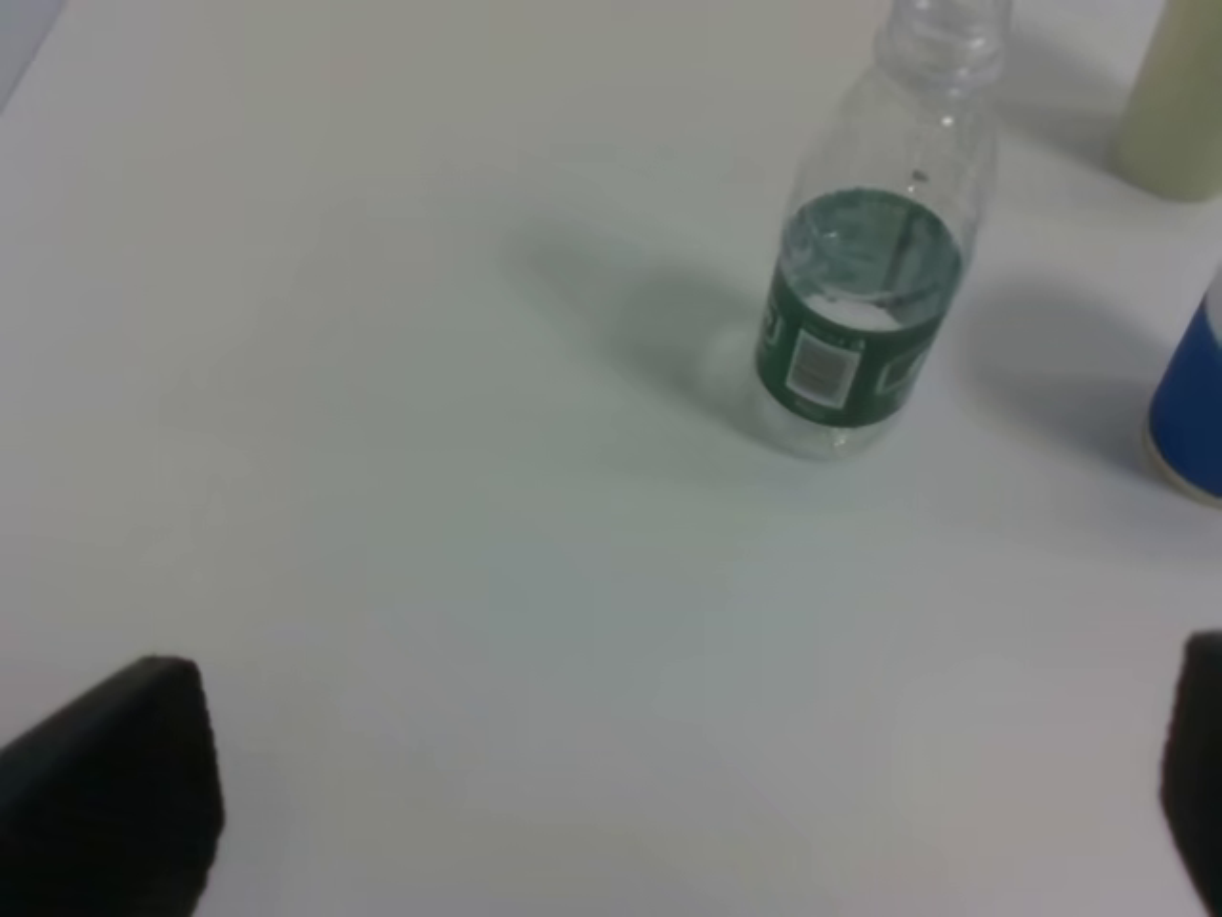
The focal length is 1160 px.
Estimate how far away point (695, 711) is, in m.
0.349
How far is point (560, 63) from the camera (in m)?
0.553
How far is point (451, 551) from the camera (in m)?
0.382
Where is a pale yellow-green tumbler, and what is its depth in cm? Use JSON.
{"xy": [1169, 153], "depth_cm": 48.7}
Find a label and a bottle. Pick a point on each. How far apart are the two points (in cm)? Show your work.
Label: pixel (875, 256), depth ≈ 33.8 cm
Bottle: pixel (892, 191), depth ≈ 33.0 cm
Difference in the image plane ≈ 1.7 cm
Depth difference = 33.8 − 33.0 = 0.8 cm
Distance = √(difference in the image plane² + depth difference²) = √(1.7² + 0.8²) = 1.9 cm
